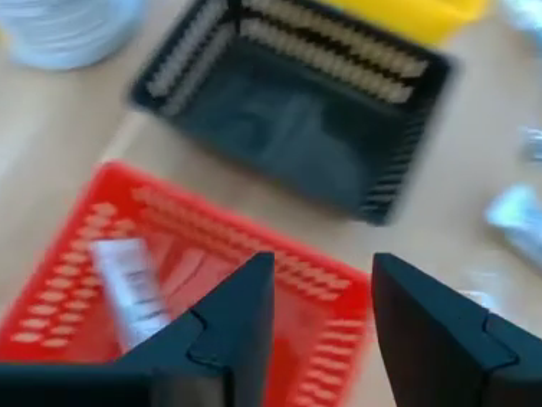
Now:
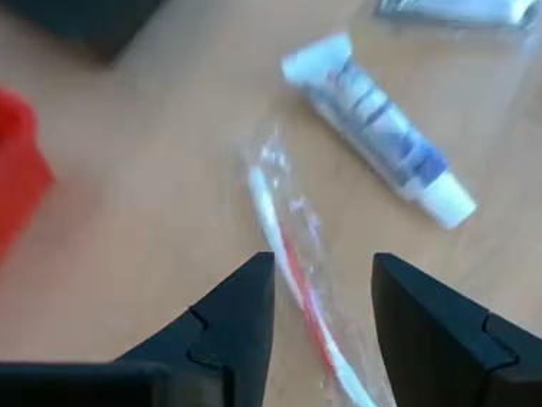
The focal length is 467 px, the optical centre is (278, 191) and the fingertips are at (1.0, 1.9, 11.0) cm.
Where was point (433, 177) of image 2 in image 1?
out of view
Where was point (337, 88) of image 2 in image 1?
[532, 229]
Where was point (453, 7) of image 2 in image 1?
out of view
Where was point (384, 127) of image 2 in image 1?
out of view
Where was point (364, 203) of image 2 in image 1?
out of view
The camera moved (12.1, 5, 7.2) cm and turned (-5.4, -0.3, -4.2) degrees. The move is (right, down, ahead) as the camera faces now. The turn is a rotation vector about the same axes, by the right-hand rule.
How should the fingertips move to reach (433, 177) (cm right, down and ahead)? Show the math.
In image 1: out of view, so can't triangulate
Estimated depth ~ 18.6 cm
Right of the camera = (x - centre x) * depth / focal length = (433 - 278) * 18.6 / 467 = 6.2 cm
Down from the camera = (y - centre y) * depth / focal length = (177 - 191) * 18.6 / 467 = -0.6 cm
From the fingertips = (right, down, depth) - fingertips = (6.2, -0.6, 18.6) - (1.0, 1.9, 11.0) = (5.2, -2.5, 7.6) cm
Would closing now pinch that exact spot? no
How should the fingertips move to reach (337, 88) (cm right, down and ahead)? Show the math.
In image 1: (532, 229)
Lens distortion: small
Corrected for the turn = (532, 229) rotated by (5.4, 0.3, 4.2) degrees = (532, 204)
Parallax in x = 532 - 337 = 195 px
Pixels from centre = 532 - 278 = 254 px
Depth = (focal length * move right - pixels from centre * move ahead) / parallax = (467 * 12.1 - 254 * 7.2) / 195 = (5650.7 - 1828.8) / 195 = 3821.9 / 195 = 19.6 cm
Right of the camera = (x - centre x) * depth / focal length = (337 - 278) * 19.6 / 467 = 2.5 cm
Down from the camera = (y - centre y) * depth / focal length = (88 - 191) * 19.6 / 467 = -4.3 cm
From the fingertips = (right, down, depth) - fingertips = (2.5, -4.3, 19.6) - (1.0, 1.9, 11.0) = (1.5, -6.2, 8.6) cm
Would closing now pinch that exact spot? no
